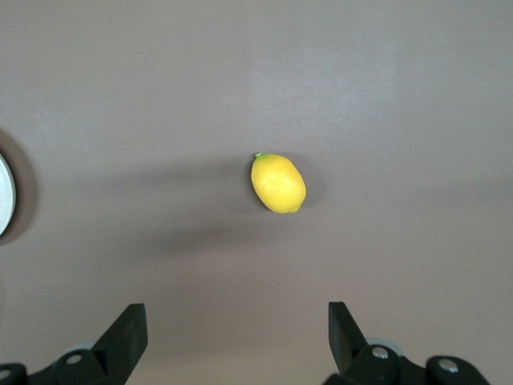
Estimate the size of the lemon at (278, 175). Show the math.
Actual span: about 7.6 cm
Edges: (278, 155), (278, 212)
Span in pixels = 212 - 155 = 57 px
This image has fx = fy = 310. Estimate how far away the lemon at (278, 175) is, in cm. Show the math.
Distance from the camera = focal length * actual span / span in pixels = 310 * 7.6 / 57 = 41.3 cm
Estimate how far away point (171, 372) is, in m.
0.514
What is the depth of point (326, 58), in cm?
41.4
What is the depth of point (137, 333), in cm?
13.9
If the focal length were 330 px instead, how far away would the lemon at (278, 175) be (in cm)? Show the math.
Distance from the camera = focal length * actual span / span in pixels = 330 * 7.6 / 57 = 44.0 cm
